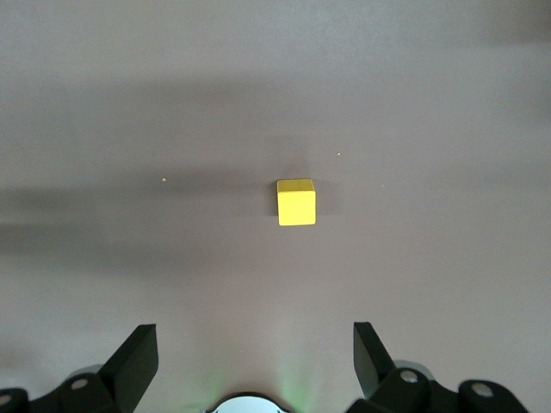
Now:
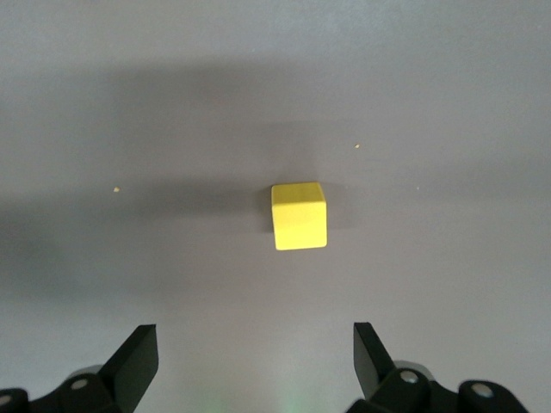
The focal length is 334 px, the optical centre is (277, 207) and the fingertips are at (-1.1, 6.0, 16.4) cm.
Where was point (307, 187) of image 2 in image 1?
[302, 181]
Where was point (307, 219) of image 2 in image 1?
[301, 203]
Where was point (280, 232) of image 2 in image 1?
[282, 212]
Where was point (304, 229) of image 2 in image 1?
[299, 210]
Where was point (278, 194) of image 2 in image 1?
[281, 186]
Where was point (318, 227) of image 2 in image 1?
[309, 209]
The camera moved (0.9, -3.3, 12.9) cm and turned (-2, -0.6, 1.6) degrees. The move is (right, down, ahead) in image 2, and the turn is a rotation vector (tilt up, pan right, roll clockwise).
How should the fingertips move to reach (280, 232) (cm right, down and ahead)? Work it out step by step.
Same point in image 1: (282, 212)
Lens distortion: small
Without the rotation = (282, 212) rotated by (2, 0.6, -1.6) degrees = (285, 200)
Shift in y = 200 - 232 = -32 px
Pixels from centre = 200 - 207 = -7 px
Depth = (focal length * move down - pixels from centre * move ahead) / shift = (334 * (-3.3) - (-7) * 12.9) / (-32) = (-1102.2 - (-90.3)) / (-32) = -1011.9 / (-32) = 31.6 cm
Right of the camera = (x - centre x) * depth / focal length = (280 - 277) * 31.6 / 334 = 0.3 cm
Down from the camera = (y - centre y) * depth / focal length = (232 - 207) * 31.6 / 334 = 2.4 cm
Offset = (right, down, depth) - fingertips = (0.3, 2.4, 31.6) - (-1.1, 6.0, 16.4) = (1.4, -3.6, 15.2) cm
Would the fingertips close on that exact spot? no
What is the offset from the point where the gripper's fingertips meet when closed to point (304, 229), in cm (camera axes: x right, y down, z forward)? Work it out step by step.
Same point in image 1: (299, 210)
Lens distortion: small
Without the rotation = (299, 210) rotated by (2, 0.6, -1.6) degrees = (302, 198)
Shift in y = 198 - 229 = -31 px
Pixels from centre = 198 - 207 = -9 px
Depth = (focal length * move down - pixels from centre * move ahead) / shift = (334 * (-3.3) - (-9) * 12.9) / (-31) = (-1102.2 - (-116.1)) / (-31) = -986.1 / (-31) = 31.8 cm
Right of the camera = (x - centre x) * depth / focal length = (304 - 277) * 31.8 / 334 = 2.6 cm
Down from the camera = (y - centre y) * depth / focal length = (229 - 207) * 31.8 / 334 = 2.1 cm
Offset = (right, down, depth) - fingertips = (2.6, 2.1, 31.8) - (-1.1, 6.0, 16.4) = (3.7, -3.9, 15.4) cm
Would the fingertips close on that exact spot? no
